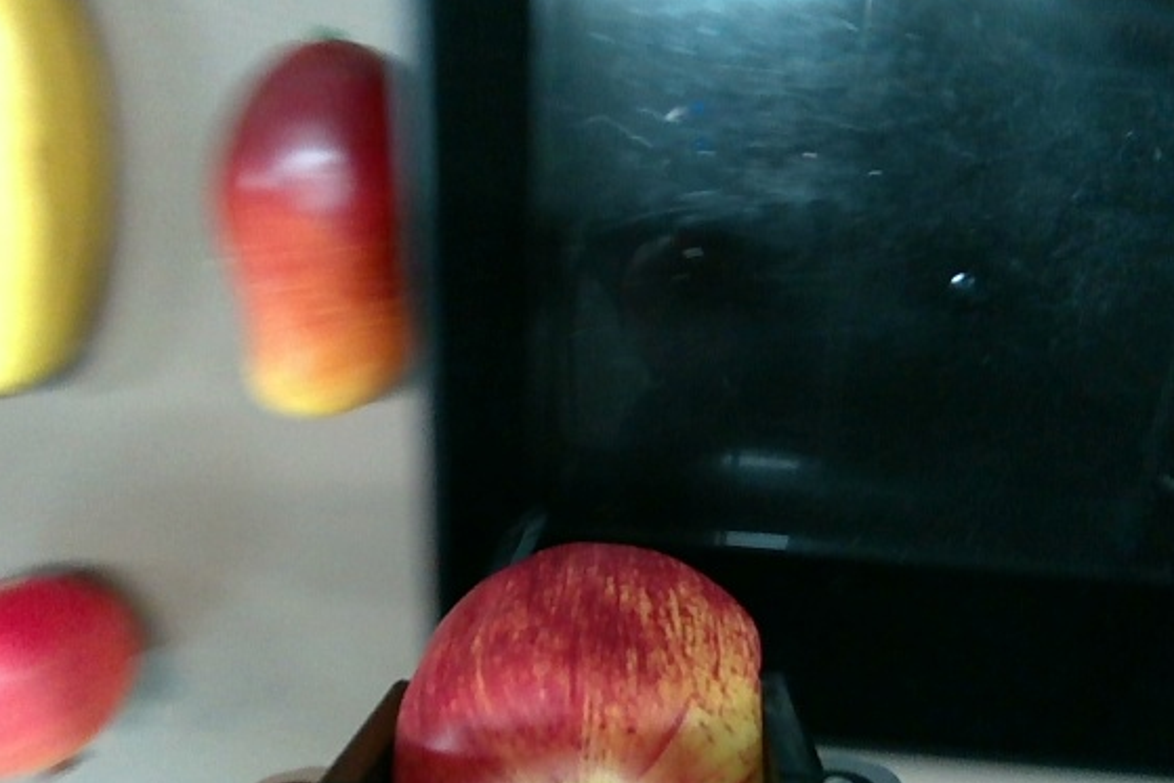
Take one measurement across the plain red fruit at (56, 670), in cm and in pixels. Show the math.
Physical size ~ 7.8 cm
Opposite edges: (56, 569), (56, 769)
Size in pixels = 769 - 569 = 200 px
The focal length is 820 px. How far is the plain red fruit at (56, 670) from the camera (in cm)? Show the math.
Distance from the camera = focal length * physical size / size in pixels = 820 * 7.8 / 200 = 32.0 cm
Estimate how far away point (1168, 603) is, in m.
0.300
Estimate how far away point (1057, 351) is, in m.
0.286
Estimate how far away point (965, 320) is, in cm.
28.4
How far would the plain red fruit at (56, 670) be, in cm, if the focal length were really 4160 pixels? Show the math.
Distance from the camera = focal length * physical size / size in pixels = 4160 * 7.8 / 200 = 162.2 cm
